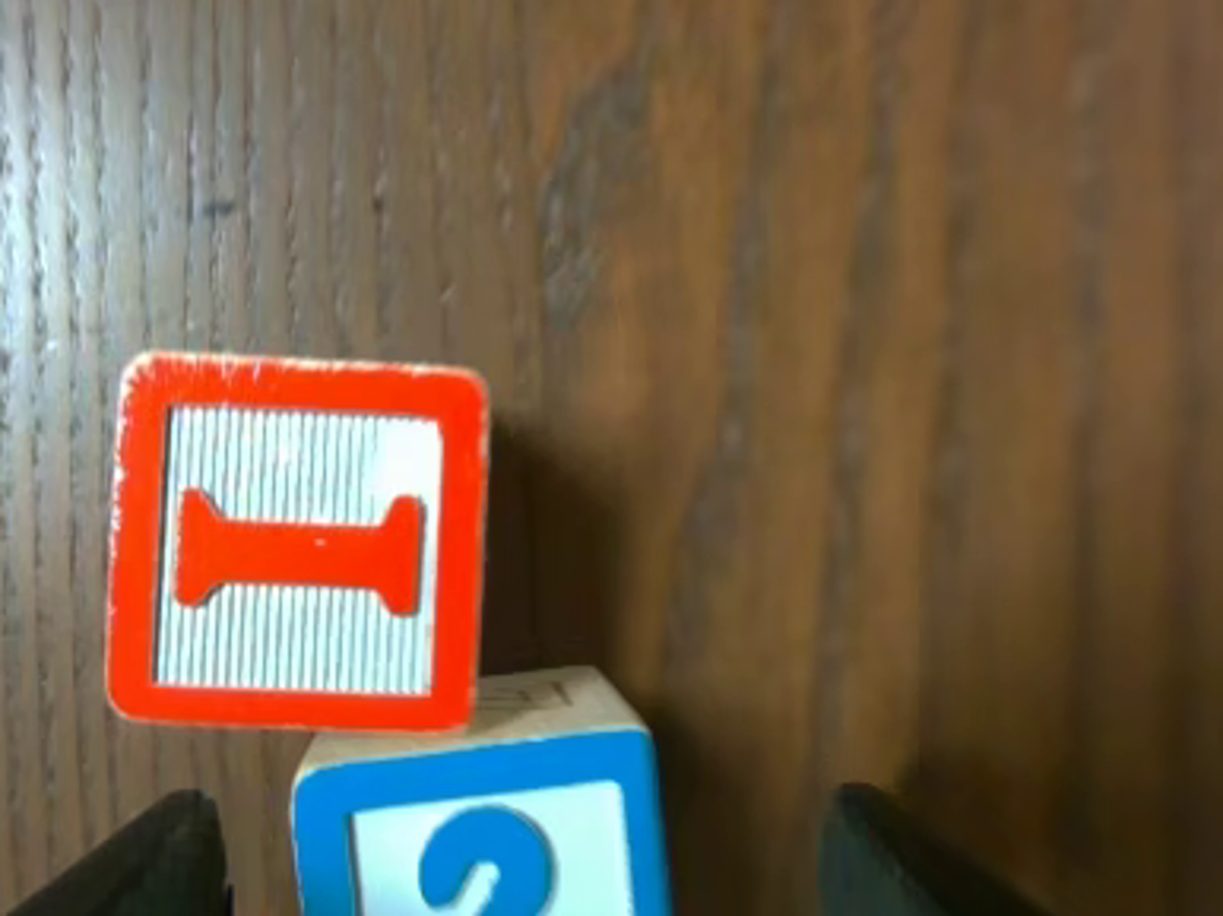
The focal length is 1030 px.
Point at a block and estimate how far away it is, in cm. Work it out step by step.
Pixel: (483, 863)
Opposite edges: (302, 898), (665, 861)
Apparent size = sqrt((665 - 302)^2 + (898 - 861)^2) = 365 px
Real size: about 2.9 cm
Distance = focal length * real size / apparent size = 1030 * 2.9 / 365 = 8.2 cm
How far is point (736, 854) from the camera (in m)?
0.114
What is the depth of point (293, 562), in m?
0.082
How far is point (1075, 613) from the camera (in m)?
0.116
